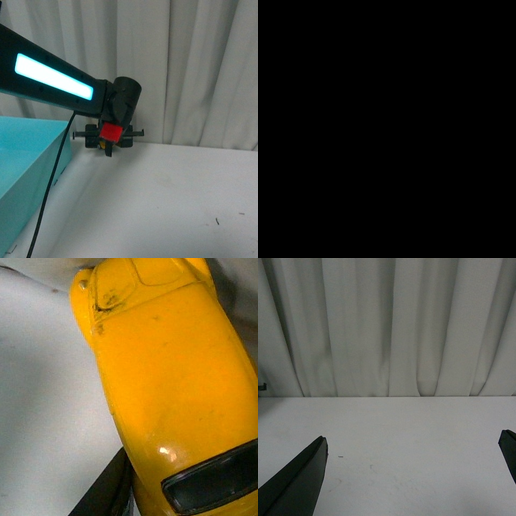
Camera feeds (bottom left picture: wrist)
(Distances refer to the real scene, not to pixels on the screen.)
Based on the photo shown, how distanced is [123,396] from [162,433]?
1.2 cm

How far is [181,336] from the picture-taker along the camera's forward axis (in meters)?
0.077

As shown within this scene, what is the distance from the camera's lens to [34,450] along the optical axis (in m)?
0.143

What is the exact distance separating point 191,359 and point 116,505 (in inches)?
1.35

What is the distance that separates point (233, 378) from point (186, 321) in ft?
0.055

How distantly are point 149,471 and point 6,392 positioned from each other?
0.092 m

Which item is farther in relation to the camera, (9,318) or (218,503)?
(9,318)

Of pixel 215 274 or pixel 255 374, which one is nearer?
pixel 255 374

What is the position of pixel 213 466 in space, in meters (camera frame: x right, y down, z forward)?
(0.017, 0.016, 0.071)

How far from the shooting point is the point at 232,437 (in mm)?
71

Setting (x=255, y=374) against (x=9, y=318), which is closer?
(x=255, y=374)

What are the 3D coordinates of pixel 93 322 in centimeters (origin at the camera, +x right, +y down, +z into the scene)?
(-0.8, -1.5, 8.7)

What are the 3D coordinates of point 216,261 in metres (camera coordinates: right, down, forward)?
(0.022, -0.032, 0.087)

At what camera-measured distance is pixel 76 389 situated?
144mm

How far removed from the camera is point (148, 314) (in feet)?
0.266

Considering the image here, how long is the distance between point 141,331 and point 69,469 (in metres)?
0.077

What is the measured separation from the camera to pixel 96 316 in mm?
85

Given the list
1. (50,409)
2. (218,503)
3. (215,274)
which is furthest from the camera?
(50,409)

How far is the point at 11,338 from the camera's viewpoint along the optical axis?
155 millimetres

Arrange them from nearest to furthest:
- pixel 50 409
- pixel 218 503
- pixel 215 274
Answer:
pixel 218 503 < pixel 215 274 < pixel 50 409

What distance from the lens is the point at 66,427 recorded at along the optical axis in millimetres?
142

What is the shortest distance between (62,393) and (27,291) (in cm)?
4.9

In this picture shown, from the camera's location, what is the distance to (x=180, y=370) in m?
0.076
